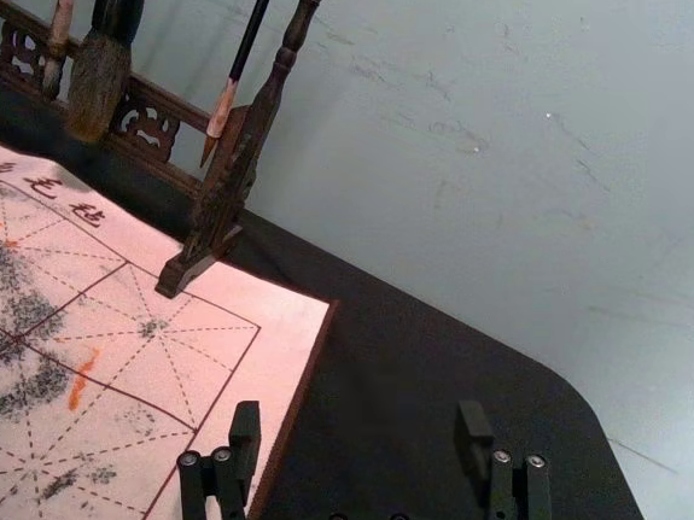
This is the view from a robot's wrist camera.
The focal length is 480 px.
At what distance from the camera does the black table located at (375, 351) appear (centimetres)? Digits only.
36.3
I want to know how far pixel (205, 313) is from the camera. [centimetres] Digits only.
31.0
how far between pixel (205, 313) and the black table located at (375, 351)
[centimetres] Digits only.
13.1
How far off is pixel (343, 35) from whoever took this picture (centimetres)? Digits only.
39.7
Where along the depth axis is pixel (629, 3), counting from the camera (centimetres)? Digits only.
36.0
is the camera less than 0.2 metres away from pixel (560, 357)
no
